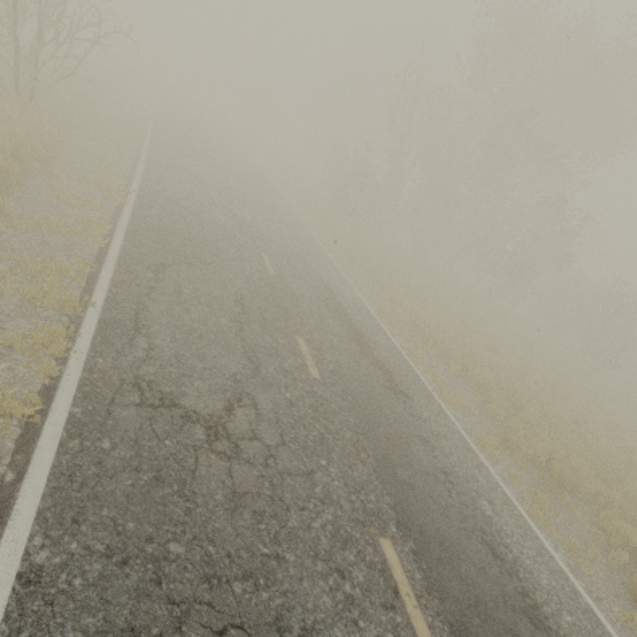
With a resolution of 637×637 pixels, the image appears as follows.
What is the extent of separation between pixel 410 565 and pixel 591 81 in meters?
32.6

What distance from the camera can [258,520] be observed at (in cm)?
528

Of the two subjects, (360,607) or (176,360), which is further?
(176,360)

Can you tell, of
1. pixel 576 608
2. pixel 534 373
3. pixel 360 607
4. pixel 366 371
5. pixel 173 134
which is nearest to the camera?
pixel 360 607

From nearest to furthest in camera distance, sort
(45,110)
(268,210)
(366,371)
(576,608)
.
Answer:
(576,608), (366,371), (45,110), (268,210)

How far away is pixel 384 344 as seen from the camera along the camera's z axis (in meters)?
13.1

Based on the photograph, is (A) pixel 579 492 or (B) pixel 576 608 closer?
(B) pixel 576 608

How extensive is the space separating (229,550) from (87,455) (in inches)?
64.6

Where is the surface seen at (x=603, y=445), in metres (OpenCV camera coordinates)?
(8.55, 3.80, 14.90)

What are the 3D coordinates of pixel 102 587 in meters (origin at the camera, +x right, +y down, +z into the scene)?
(-1.60, 2.01, 3.97)

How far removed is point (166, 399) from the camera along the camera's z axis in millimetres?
6436

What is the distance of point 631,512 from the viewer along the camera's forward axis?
36.0 ft

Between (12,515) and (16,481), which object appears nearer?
(12,515)

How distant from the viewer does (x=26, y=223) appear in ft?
30.4

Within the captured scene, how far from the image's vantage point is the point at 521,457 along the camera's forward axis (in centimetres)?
1125

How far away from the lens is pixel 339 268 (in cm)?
1875

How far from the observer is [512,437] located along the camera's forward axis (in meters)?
11.3

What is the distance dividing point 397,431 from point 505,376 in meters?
9.96

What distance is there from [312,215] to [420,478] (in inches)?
840

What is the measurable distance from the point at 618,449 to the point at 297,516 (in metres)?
14.1

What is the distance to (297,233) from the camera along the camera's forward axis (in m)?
20.3
